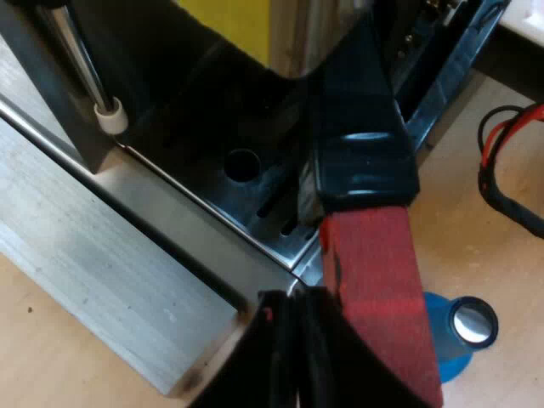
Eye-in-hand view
range to the spot at pixel (241, 283)	25.0 cm.
the espresso machine @ (297, 34)/the steam wand @ (85, 68) closer to camera	The espresso machine.
camera-to-grey board @ (102, 272) distance	24.9 cm.
